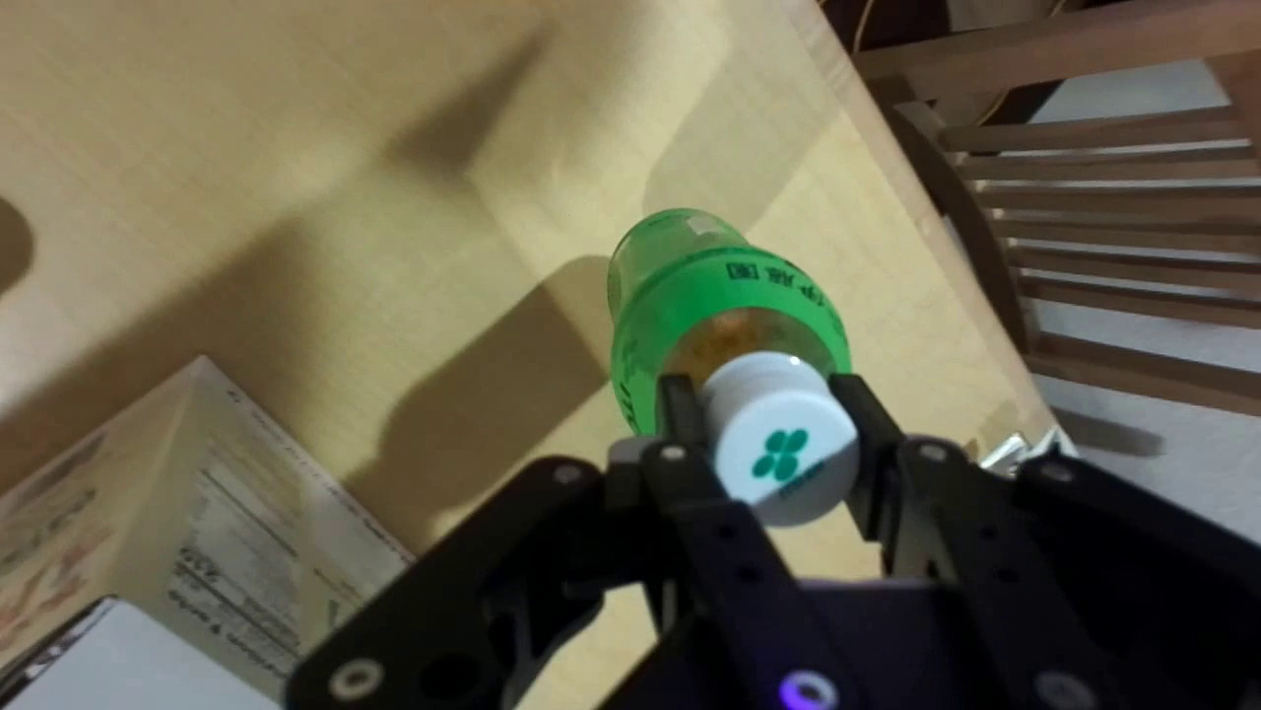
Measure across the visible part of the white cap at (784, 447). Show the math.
Actual size ≈ 3.8 cm
Edges: (730, 361), (825, 513)
Size in pixels = sqrt((825 - 730)^2 + (513 - 361)^2) = 179 px
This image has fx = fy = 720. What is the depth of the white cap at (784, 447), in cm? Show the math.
Distance = focal length * actual size / size in pixels = 720 * 3.8 / 179 = 15.3 cm
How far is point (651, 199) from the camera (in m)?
0.396
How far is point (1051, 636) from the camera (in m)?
0.076
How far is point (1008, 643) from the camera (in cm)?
7.5
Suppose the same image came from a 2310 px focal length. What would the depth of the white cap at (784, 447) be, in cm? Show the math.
Distance = focal length * actual size / size in pixels = 2310 * 3.8 / 179 = 49.0 cm
